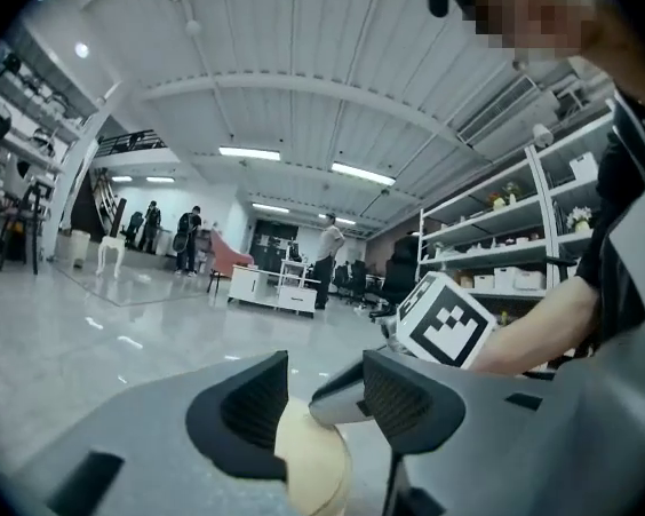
**How far into the scene is pixel (275, 246), counting from the camera?**
508 centimeters.

**Tell me how far into the scene pixel (359, 131) sits, measured from the camera.**
247 centimeters.

**Estimate the camera's range to pixel (448, 160).**
252 centimeters.

**Tell me if pixel (263, 323) is beyond 80 centimeters from the camera.**
Yes.

